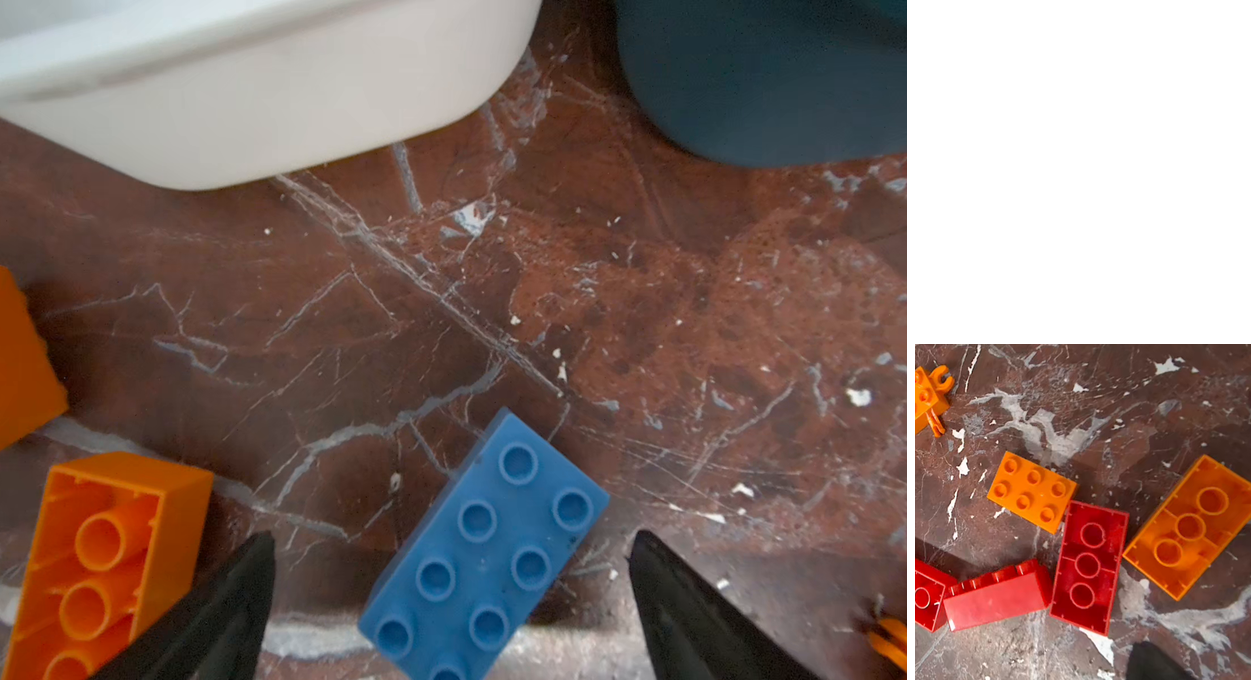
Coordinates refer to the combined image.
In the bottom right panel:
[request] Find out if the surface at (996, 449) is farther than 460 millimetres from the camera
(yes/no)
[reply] No
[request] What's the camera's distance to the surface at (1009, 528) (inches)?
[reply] 9.3 inches
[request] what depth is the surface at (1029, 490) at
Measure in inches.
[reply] 8.4 inches
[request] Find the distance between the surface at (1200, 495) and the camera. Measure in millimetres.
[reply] 208 millimetres
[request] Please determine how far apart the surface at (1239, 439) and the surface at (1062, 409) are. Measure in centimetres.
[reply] 9.6 centimetres
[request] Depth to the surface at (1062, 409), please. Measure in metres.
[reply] 0.231 metres
